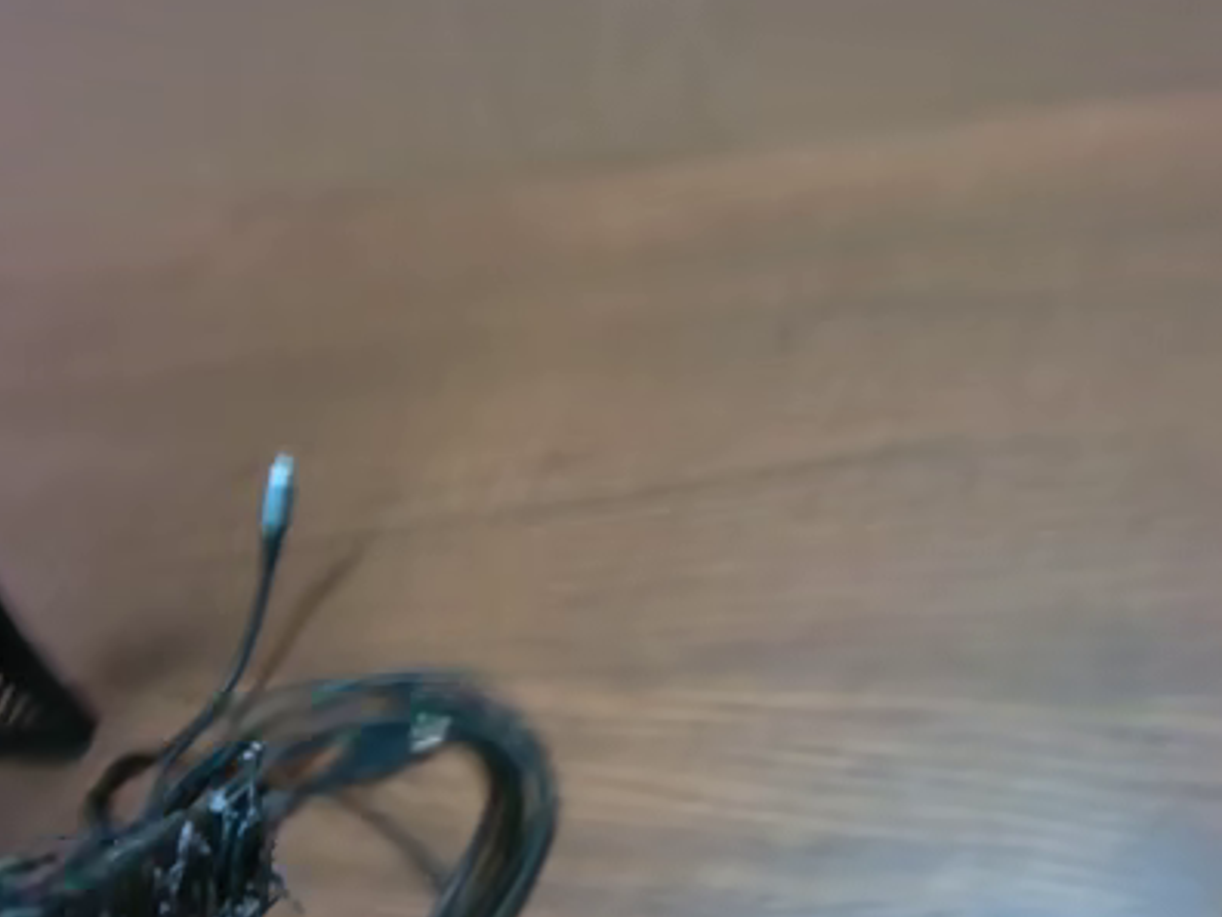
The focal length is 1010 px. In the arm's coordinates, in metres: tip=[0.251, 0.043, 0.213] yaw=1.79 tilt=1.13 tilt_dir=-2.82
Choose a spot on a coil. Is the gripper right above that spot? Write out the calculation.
Coil: pixel (402, 801)
Going straight down, the gripper lands: below the picture
Gap right in the picture ≈ -0.185 m
Gap up in the picture ≈ 0.117 m
Picture right, in the arm's axes = (cos(yaw), sin(yaw)) = (cos(1.79), sin(1.79)) = (-0.217, 0.976)
Picture up, in the arm's axes = (-sin(yaw), cos(yaw)) = (-0.976, -0.217)
Move = gap right * picture right + gap up * picture up = -0.185 * (-0.217, 0.976) + 0.117 * (-0.976, -0.217) = (-0.074, -0.206) m
Goal = tip + move = (0.251, 0.043) + (-0.074, -0.206) = (0.177, -0.163) m
Distance to move = sqrt((-0.074)^2 + (-0.206)^2) = 0.219 m
Lined up (within 0.02 m)? 0.219 >= 0.02, so no
